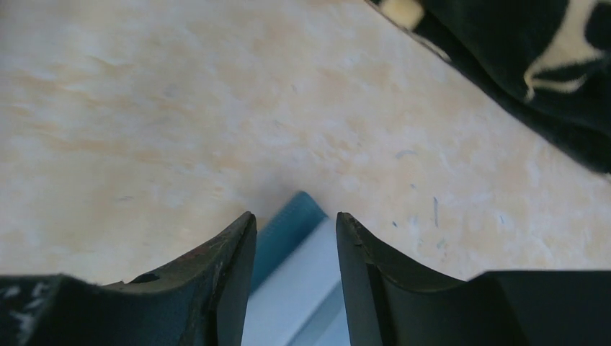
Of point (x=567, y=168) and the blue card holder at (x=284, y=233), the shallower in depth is the blue card holder at (x=284, y=233).
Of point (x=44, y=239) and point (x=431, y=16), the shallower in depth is point (x=44, y=239).
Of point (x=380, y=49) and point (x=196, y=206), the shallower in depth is point (x=196, y=206).
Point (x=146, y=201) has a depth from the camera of 0.212 metres.
